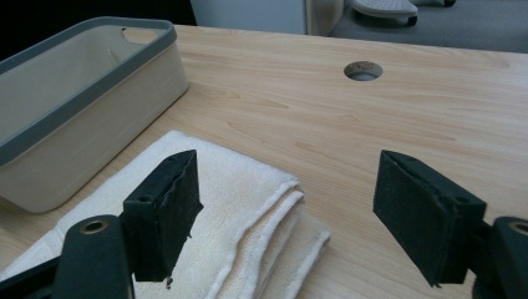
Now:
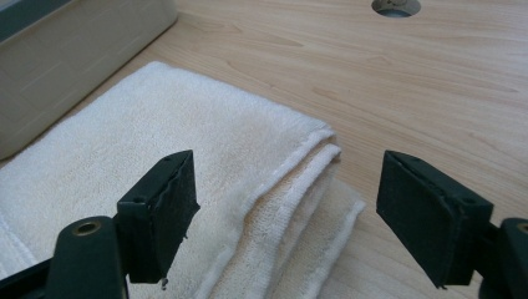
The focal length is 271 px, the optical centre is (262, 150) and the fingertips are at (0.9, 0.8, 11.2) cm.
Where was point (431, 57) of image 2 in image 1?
[389, 113]
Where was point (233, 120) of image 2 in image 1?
[229, 176]
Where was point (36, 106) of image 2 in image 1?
[81, 166]
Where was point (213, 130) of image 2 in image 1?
[216, 183]
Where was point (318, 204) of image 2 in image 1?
[290, 234]
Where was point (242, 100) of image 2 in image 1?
[236, 161]
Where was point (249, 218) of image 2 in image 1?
[241, 244]
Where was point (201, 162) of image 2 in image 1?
[207, 207]
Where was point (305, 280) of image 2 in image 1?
[283, 291]
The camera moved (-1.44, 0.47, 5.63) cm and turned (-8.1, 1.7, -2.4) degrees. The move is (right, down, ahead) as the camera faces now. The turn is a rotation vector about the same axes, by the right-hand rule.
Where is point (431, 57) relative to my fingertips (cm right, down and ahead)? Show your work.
Same point in image 1: (389, 113)
Lens distortion: small
Without the rotation = (389, 113) rotated by (8.1, -1.7, 2.4) degrees = (385, 79)
Shift in x = 385 - 431 = -46 px
Pixels from centre = 385 - 262 = 123 px
Depth = (focal length · move right - pixels from centre · move ahead) / shift = (271 · (-1.44) - 123 · 5.63) / (-46) = (-390.24 - 692.49) / (-46) = -1082.73 / (-46) = 23.5 cm
Right of the camera = (x - centre x) · depth / focal length = (431 - 262) · 23.5 / 271 = 14.7 cm
Down from the camera = (y - centre y) · depth / focal length = (57 - 150) · 23.5 / 271 = -8.1 cm
From the fingertips = (right, down, depth) - fingertips = (14.7, -8.1, 23.5) - (0.9, 0.8, 11.2) = (13.8, -8.9, 12.3) cm
Between the fingers? no
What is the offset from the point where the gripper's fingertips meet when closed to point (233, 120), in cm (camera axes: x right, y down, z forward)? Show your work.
Same point in image 1: (229, 176)
Lens distortion: small
Without the rotation = (229, 176) rotated by (8.1, -1.7, 2.4) degrees = (221, 136)
Shift in y = 136 - 120 = 16 px
Pixels from centre = 136 - 150 = -14 px
Depth = (focal length · move down - pixels from centre · move ahead) / shift = (271 · 0.47 - (-14) · 5.63) / 16 = (127.37 - (-78.82)) / 16 = 206.19 / 16 = 12.9 cm
Right of the camera = (x - centre x) · depth / focal length = (233 - 262) · 12.9 / 271 = -1.4 cm
Down from the camera = (y - centre y) · depth / focal length = (120 - 150) · 12.9 / 271 = -1.4 cm
From the fingertips = (right, down, depth) - fingertips = (-1.4, -1.4, 12.9) - (0.9, 0.8, 11.2) = (-2.3, -2.2, 1.7) cm
Between the fingers? no
